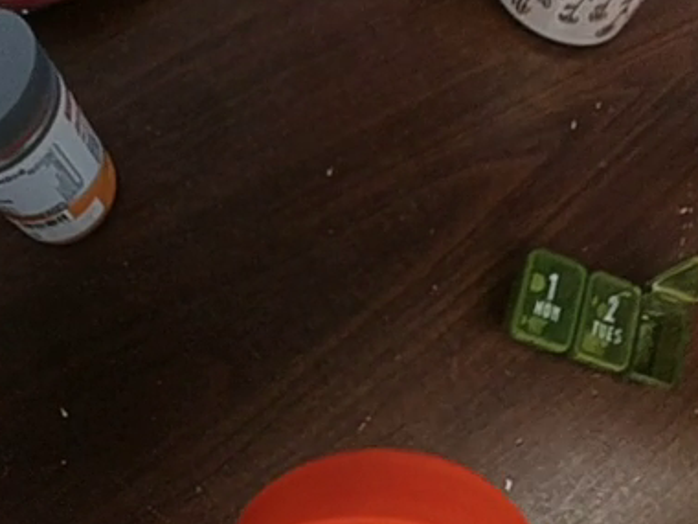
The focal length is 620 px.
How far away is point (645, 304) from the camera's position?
257 millimetres

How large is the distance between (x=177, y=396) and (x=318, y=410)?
0.060m

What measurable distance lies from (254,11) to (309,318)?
0.162 meters

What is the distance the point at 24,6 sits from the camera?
275 millimetres

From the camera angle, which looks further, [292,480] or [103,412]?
[103,412]

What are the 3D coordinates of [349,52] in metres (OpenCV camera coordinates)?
(0.000, -0.106, 0.301)

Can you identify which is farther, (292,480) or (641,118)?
(641,118)

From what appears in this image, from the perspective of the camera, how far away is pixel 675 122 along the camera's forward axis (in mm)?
310

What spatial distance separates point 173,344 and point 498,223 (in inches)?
6.18

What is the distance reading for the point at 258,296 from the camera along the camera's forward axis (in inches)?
10.42

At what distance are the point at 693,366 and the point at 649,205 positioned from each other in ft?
0.283

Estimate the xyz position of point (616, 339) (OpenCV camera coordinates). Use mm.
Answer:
(115, 33, 248)

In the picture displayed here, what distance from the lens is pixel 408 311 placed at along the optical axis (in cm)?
26.9

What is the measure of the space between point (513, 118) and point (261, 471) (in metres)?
0.206

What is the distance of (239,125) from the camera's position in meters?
0.285

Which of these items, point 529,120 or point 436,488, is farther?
point 529,120

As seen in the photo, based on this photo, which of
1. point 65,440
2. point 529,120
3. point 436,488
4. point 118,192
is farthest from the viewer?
point 529,120

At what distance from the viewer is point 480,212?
284mm

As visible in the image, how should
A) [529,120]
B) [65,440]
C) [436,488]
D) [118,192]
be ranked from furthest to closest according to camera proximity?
[529,120] → [118,192] → [65,440] → [436,488]

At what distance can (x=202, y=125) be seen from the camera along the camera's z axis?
28.3cm

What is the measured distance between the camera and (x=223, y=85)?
29.0 centimetres

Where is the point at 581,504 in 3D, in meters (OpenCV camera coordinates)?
(0.104, 0.110, 0.252)

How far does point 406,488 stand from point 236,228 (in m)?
0.204
